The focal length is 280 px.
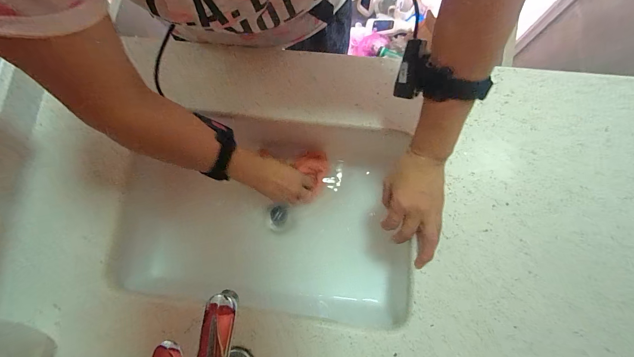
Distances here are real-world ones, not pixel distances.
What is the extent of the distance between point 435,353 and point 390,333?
63mm

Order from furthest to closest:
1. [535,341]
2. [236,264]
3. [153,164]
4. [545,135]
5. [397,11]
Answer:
[397,11]
[236,264]
[153,164]
[545,135]
[535,341]

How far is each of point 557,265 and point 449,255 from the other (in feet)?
0.488

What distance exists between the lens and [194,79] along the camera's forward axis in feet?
1.533

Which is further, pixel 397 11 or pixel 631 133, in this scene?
pixel 397 11

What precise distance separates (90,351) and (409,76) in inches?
22.61

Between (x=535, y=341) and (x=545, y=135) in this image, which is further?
(x=545, y=135)

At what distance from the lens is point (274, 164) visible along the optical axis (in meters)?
0.485

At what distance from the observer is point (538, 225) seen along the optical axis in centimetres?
40.1

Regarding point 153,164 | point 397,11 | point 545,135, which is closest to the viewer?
point 545,135

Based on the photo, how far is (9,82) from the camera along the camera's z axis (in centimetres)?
42.9

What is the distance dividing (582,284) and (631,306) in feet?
0.224

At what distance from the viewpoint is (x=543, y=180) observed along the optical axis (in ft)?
1.358

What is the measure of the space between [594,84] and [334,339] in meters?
0.569

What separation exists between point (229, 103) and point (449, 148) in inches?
13.51

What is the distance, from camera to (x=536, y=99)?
0.434 m

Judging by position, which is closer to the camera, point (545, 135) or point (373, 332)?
point (373, 332)

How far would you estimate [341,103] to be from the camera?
1.480ft

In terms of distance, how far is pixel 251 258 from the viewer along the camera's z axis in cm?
56.6

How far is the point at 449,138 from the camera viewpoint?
349 mm

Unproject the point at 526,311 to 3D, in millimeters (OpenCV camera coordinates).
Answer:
(287, 182, 380)

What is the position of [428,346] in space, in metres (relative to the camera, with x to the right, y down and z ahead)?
(0.151, 0.228, 0.376)

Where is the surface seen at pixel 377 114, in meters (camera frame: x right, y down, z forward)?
(0.096, -0.103, 0.442)
